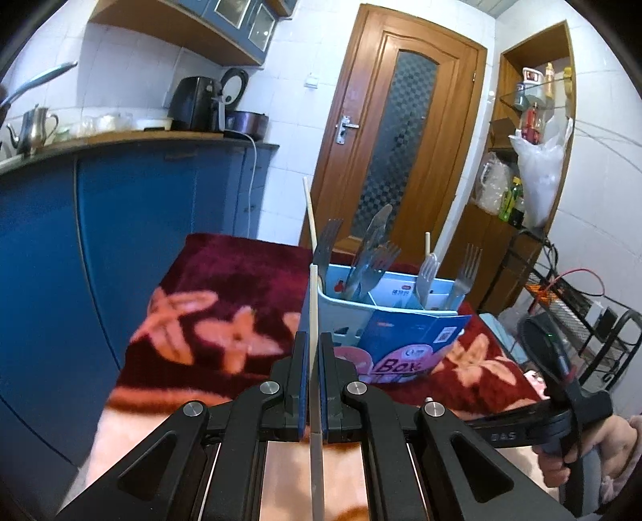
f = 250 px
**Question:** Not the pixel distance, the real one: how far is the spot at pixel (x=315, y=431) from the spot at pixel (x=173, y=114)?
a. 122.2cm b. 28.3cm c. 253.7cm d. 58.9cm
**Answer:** a.

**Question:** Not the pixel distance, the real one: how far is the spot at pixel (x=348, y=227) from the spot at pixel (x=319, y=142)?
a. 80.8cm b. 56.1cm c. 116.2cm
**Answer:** b.

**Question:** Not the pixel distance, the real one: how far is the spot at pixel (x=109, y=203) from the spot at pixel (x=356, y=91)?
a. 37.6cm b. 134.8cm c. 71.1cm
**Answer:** b.

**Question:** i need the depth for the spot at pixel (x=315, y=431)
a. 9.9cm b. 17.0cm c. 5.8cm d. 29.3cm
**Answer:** a.

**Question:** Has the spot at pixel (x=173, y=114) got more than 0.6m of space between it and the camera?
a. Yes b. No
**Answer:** a.

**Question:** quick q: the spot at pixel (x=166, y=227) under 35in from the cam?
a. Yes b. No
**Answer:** a.

